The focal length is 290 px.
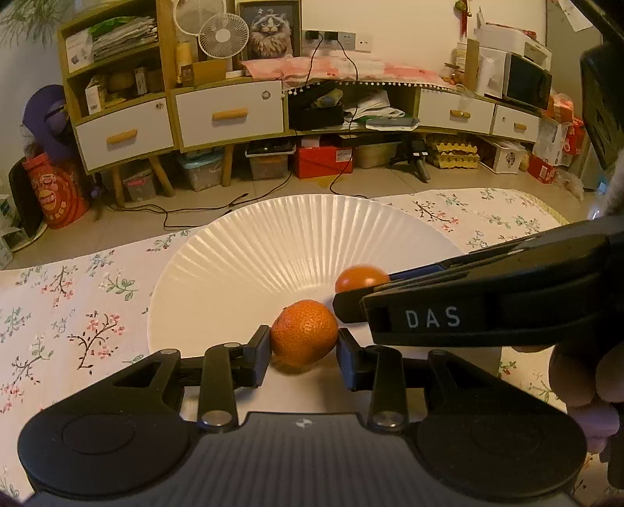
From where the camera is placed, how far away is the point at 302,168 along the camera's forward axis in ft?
3.453

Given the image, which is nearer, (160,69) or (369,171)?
(160,69)

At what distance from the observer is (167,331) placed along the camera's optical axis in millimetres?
141

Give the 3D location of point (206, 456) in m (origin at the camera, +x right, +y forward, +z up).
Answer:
(-0.019, 0.047, -0.038)

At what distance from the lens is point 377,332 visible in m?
0.099

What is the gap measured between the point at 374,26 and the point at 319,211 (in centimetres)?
126.7

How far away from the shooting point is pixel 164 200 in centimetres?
99.7

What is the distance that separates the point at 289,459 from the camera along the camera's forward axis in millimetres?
48

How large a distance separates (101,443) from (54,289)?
26.9 cm

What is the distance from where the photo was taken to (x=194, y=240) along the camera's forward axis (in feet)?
0.634

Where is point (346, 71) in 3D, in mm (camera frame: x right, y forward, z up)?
(154, 850, 690)

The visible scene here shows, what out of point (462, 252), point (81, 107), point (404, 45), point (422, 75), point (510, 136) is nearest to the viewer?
point (462, 252)

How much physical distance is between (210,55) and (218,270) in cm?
101.1

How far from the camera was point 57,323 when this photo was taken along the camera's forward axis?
0.183 meters

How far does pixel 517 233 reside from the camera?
26.6cm

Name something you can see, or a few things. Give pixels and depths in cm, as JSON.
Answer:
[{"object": "mandarin", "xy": [304, 337], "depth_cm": 13.4}, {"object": "plate", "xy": [242, 250], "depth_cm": 20.7}]

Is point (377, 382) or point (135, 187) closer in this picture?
point (377, 382)

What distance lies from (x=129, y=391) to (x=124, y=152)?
3.426 ft
